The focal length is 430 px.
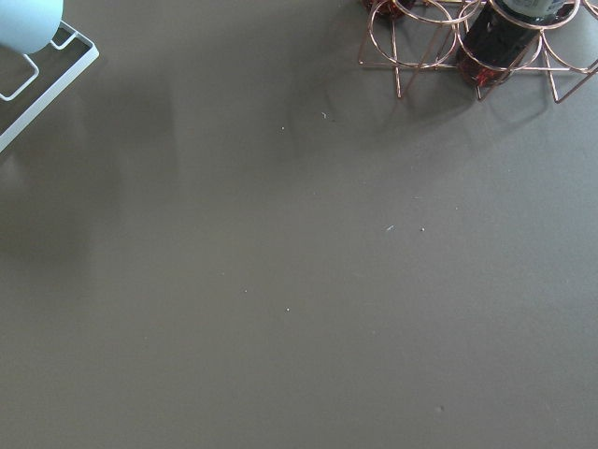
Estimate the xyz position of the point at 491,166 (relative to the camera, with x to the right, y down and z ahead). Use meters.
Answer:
(0.200, -0.063, 0.455)

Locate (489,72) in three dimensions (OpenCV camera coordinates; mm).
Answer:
(196, -160, 448)

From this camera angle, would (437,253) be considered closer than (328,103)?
Yes

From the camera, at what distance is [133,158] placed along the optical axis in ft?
1.404

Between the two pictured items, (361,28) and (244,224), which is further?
(361,28)

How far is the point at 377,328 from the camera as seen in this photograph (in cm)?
40.2

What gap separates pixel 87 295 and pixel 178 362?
103 millimetres

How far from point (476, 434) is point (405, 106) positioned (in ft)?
1.071

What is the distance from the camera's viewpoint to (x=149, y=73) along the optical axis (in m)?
0.454

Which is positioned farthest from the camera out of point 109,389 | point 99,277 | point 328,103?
point 328,103

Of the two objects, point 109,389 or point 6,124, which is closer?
point 109,389

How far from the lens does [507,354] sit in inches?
15.91

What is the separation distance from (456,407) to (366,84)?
33.2 centimetres

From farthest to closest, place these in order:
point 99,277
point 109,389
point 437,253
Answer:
point 437,253
point 99,277
point 109,389

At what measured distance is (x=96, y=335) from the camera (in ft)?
1.252

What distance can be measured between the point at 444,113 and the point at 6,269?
45.7 centimetres

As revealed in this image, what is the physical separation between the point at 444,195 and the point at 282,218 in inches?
6.56

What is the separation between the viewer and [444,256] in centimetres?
42.5

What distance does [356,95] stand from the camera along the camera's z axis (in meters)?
0.465

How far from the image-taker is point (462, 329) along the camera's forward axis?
1.336 ft

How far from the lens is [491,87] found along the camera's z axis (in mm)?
474

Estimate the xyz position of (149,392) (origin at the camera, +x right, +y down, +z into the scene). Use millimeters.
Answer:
(-128, 142, 373)

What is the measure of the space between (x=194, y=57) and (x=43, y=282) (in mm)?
269
